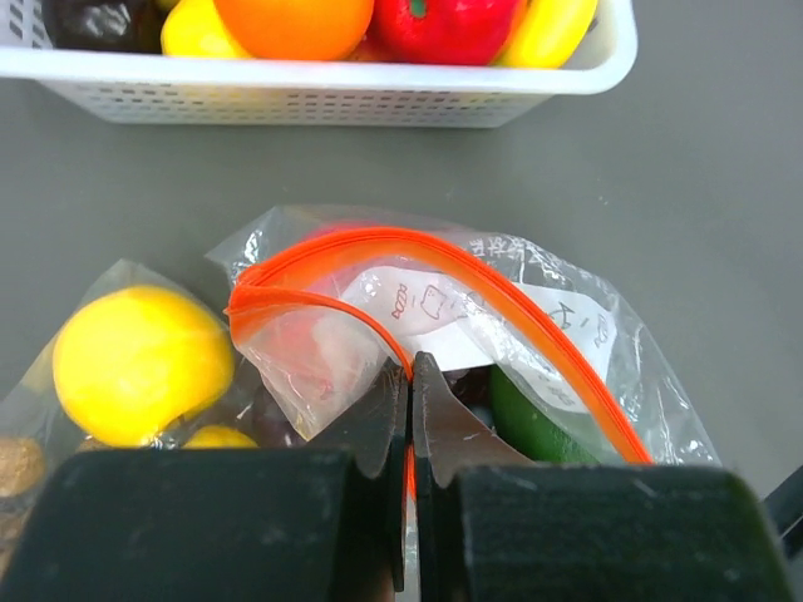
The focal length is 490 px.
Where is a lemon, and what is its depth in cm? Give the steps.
Pixel: (143, 358)
Endpoints: (100, 298), (174, 419)
Span in the image = √((174 - 100)² + (419 - 298)²) = 142 px
Real span ≈ 6.7 cm
Depth = focal length · real span / span in the image = 490 · 6.7 / 142 = 23.1 cm
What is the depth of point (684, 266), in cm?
36.9
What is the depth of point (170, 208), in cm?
30.6
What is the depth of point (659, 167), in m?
0.383
